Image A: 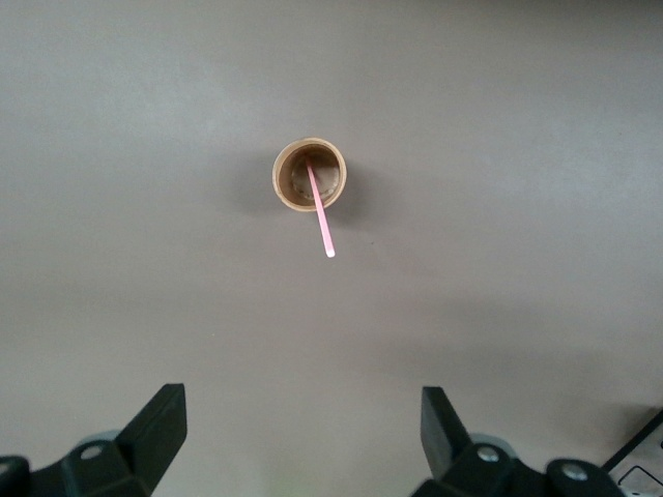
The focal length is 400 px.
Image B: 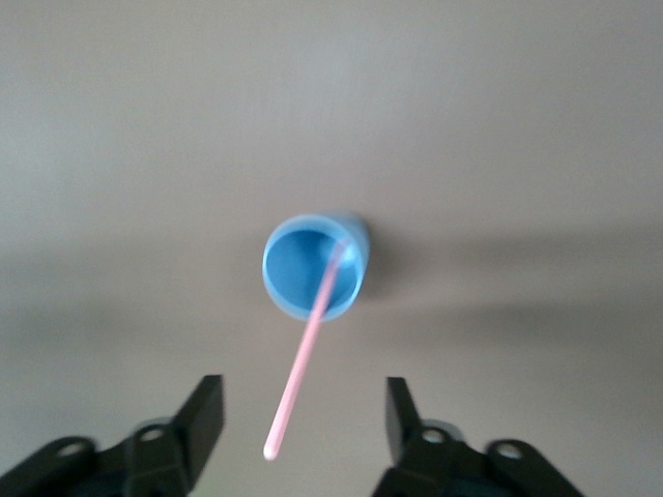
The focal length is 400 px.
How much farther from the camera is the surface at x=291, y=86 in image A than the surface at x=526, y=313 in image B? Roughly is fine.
17 centimetres

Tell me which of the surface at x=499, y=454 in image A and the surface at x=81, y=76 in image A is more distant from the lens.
the surface at x=81, y=76 in image A

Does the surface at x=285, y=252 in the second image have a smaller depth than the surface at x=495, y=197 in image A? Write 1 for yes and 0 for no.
1

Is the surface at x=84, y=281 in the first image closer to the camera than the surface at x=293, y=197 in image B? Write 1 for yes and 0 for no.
0

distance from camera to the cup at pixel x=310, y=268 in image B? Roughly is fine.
38 centimetres

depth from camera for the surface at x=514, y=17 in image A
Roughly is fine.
53 centimetres

